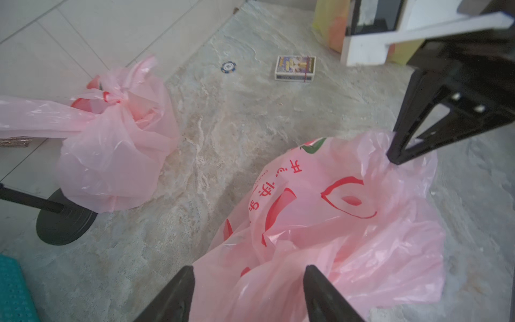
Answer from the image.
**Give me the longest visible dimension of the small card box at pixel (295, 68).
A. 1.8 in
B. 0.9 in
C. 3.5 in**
C.

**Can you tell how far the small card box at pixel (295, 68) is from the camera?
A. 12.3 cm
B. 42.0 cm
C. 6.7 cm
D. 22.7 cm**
B.

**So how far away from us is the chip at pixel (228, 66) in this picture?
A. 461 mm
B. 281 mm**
A.

